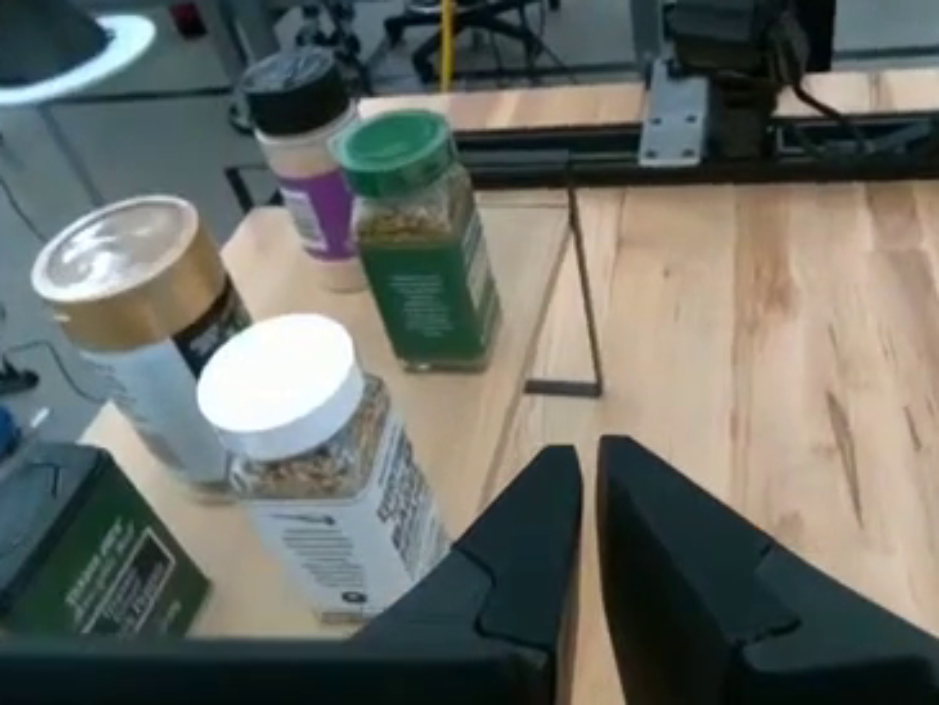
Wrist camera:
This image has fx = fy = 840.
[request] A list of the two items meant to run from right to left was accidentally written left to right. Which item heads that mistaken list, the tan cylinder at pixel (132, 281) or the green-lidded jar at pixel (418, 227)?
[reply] the tan cylinder
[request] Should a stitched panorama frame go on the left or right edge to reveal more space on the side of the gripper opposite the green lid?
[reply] right
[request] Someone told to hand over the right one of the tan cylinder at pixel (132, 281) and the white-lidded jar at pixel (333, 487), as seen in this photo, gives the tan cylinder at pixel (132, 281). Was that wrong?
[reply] yes
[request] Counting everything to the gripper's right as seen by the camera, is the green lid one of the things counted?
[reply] no
